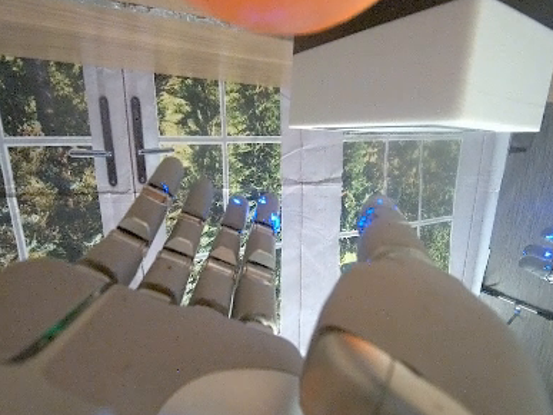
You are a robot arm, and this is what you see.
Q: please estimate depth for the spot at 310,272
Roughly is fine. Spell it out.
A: Twenty-eight inches
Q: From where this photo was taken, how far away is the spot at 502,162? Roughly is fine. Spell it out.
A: Thirty-four inches
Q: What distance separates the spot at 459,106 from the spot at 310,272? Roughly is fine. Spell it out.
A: Twenty-two inches
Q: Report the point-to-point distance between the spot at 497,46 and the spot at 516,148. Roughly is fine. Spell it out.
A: Seventy-five inches
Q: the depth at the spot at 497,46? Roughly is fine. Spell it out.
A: Eight inches
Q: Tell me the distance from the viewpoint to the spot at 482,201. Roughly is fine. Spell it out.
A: Thirty-five inches
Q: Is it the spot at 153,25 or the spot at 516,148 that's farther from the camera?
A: The spot at 516,148
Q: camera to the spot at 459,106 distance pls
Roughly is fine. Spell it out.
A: Seven inches
